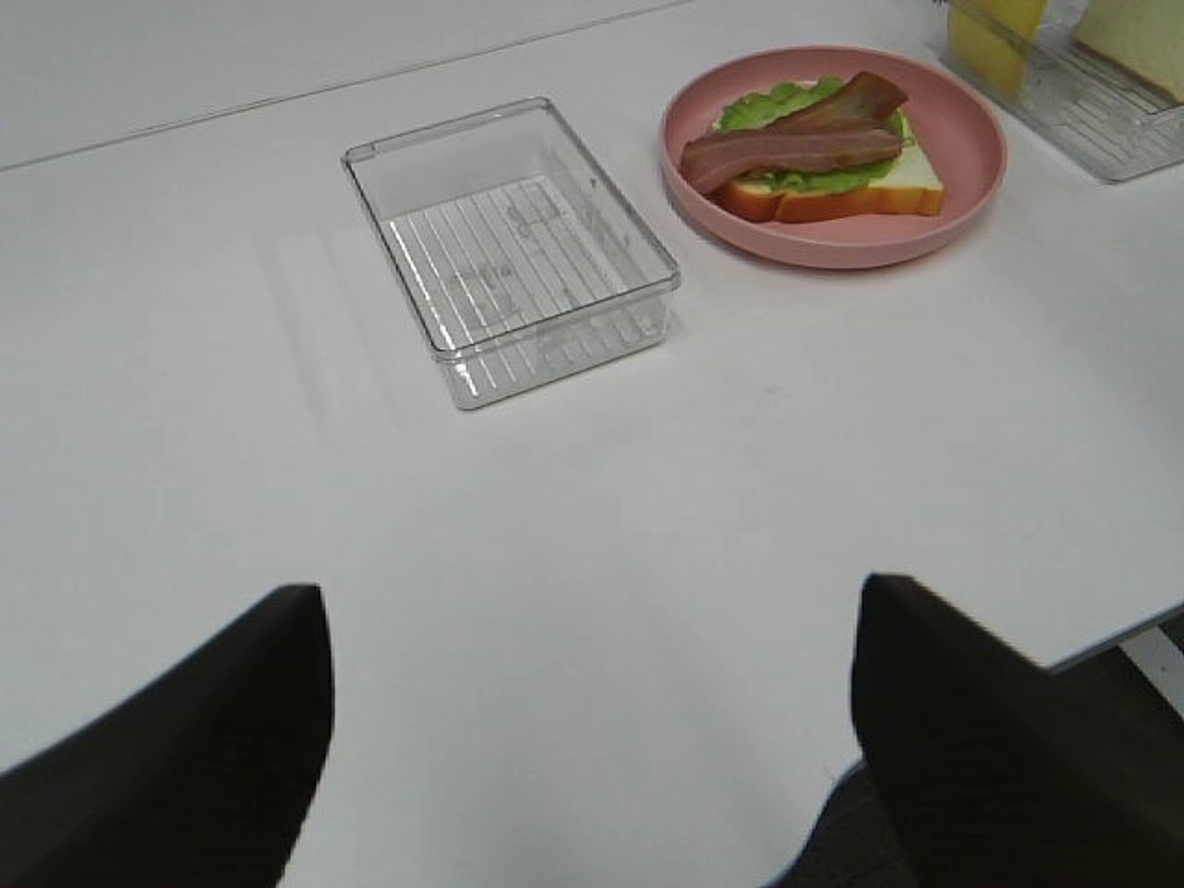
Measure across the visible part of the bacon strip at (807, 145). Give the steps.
True size ≈ 12.5 cm
Edges: (681, 169), (888, 130)
Apparent size = √((888 − 681)² + (169 − 130)²) = 211 px
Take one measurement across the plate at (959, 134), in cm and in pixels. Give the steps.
True size ≈ 20.3 cm
Edges: (663, 157), (1005, 157)
Apparent size = 1005 − 663 = 342 px
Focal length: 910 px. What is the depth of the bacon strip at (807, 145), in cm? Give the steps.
Distance from the camera = focal length × true size / apparent size = 910 × 12.5 / 211 = 53.9 cm
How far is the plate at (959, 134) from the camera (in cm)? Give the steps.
Distance from the camera = focal length × true size / apparent size = 910 × 20.3 / 342 = 54.0 cm
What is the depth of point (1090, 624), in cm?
38.6
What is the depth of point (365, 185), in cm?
55.7
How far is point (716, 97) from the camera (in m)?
0.62
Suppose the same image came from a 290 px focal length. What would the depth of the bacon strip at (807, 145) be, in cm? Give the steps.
Distance from the camera = focal length × true size / apparent size = 290 × 12.5 / 211 = 17.2 cm
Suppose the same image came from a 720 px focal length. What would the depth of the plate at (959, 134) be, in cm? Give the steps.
Distance from the camera = focal length × true size / apparent size = 720 × 20.3 / 342 = 42.7 cm
